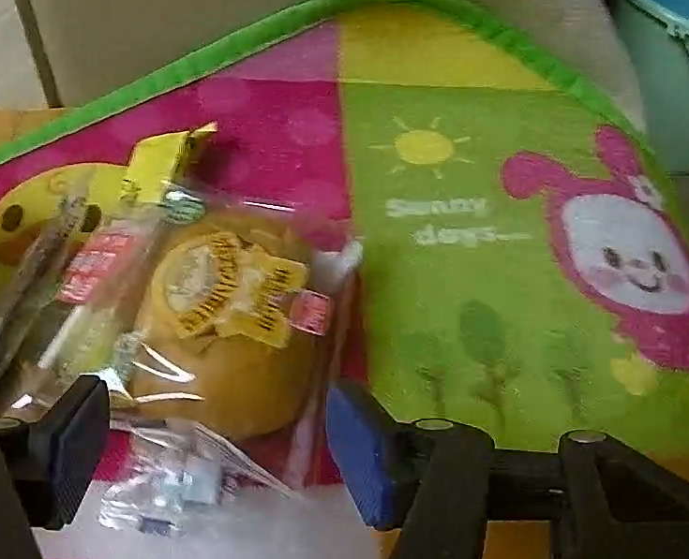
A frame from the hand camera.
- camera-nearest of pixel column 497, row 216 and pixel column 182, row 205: Pixel column 182, row 205.
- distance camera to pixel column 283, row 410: 202 millimeters.
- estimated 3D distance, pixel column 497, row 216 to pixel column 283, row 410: 135 millimeters.
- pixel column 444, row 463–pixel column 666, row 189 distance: 299 millimeters.
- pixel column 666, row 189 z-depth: 335 millimeters.
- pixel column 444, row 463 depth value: 88 millimeters.
